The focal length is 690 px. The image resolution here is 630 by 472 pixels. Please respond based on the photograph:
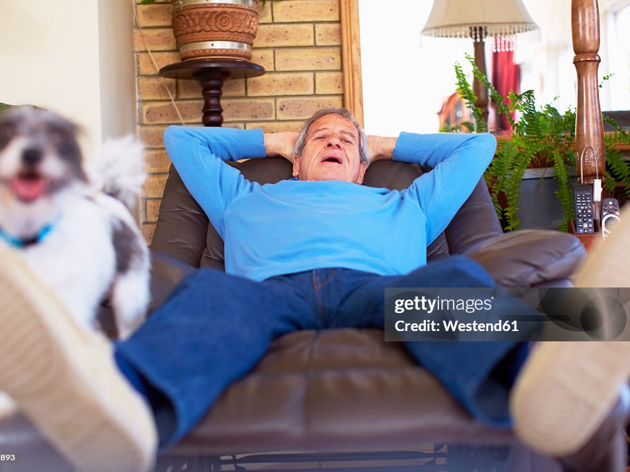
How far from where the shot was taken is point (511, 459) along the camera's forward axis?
1.13m

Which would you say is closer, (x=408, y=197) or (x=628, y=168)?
(x=408, y=197)

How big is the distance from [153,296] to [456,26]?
9.62 ft

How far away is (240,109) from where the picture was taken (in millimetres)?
3283

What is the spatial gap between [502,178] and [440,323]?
141 centimetres

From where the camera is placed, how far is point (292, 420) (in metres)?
1.05

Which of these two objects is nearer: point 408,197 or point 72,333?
point 72,333

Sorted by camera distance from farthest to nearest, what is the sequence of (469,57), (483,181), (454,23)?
(454,23)
(469,57)
(483,181)

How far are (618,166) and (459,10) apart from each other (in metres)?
1.49

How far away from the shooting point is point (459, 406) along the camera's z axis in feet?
3.44

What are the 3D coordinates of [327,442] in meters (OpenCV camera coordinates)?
(0.02, 0.32, 1.06)

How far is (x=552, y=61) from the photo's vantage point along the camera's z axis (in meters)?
7.69

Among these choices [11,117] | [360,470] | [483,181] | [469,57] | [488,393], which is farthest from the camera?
[469,57]

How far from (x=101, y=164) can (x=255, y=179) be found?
114cm

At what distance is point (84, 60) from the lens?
2.74 m

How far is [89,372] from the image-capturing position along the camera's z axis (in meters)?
0.84

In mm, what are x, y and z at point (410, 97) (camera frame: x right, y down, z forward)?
(984, -1426, 7132)

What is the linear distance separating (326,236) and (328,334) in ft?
1.45

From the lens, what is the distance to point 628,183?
8.10ft

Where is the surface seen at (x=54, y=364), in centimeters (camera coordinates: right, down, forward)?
(-31, 15, 82)

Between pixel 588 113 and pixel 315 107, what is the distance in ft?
4.46

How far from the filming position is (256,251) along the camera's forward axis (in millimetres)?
1798

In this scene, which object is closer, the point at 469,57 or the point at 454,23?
the point at 469,57
